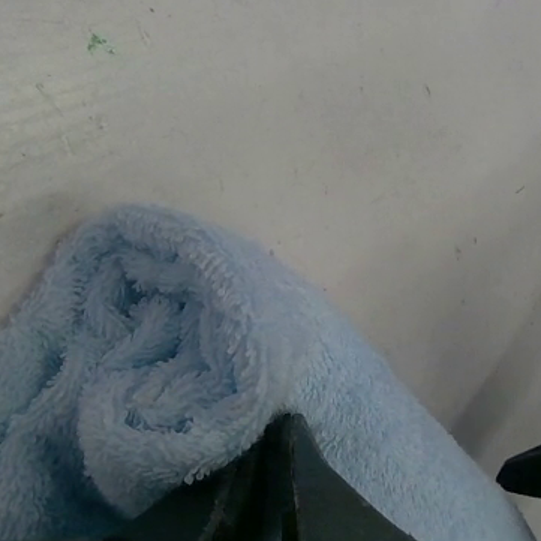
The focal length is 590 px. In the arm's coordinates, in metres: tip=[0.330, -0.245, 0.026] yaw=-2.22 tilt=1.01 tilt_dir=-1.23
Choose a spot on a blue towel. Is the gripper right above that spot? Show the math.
Blue towel: pixel (165, 336)
Where the gripper would land: (226, 409)
Gap right in the image ≈ -0.032 m
Gap up in the image ≈ 0.024 m
Image right, in the arm's axes = (cos(yaw), sin(yaw)) = (cos(-2.22), sin(-2.22)) = (-0.605, -0.797)
Image up, in the arm's axes = (-sin(yaw), cos(yaw)) = (0.797, -0.605)
Move = gap right × image right + gap up × image up = -0.032 × (-0.605, -0.797) + 0.024 × (0.797, -0.605) = (0.038, 0.011) m
New position = tip + move = (0.330, -0.245) + (0.038, 0.011) = (0.368, -0.234) m
Distance to move = √(0.038² + 0.011²) = 0.040 m
Lined up (within 0.02 m)? 0.040 ≥ 0.02, so no
